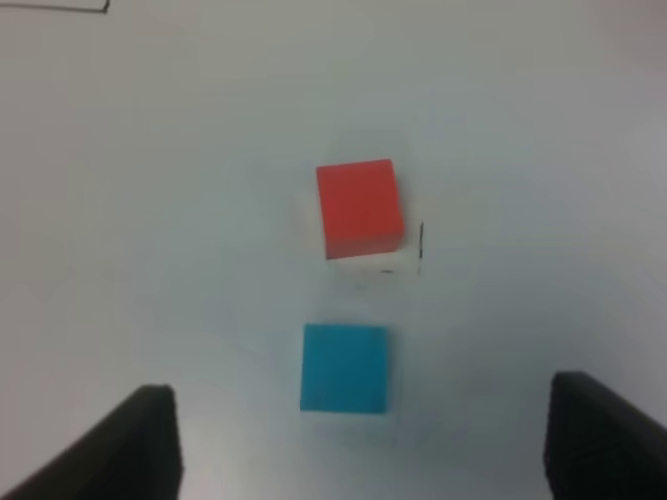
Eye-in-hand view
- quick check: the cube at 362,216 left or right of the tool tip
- Right.
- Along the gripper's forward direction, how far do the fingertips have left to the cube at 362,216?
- Approximately 7.8in.
